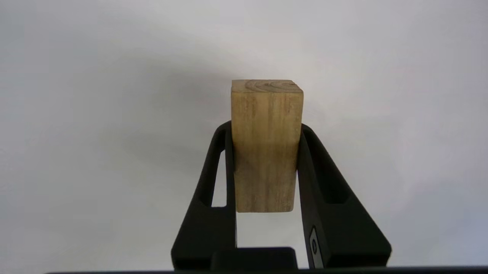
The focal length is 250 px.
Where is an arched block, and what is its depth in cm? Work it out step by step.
Location: (266, 144)
Opposite edges: (233, 146), (298, 146)
Size in pixels = 298 - 233 = 65 px
Physical size ~ 2.8 cm
Depth = focal length * physical size / size in pixels = 250 * 2.8 / 65 = 10.8 cm
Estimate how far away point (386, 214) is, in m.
0.249
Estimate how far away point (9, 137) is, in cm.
16.8
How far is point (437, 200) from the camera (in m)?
0.254
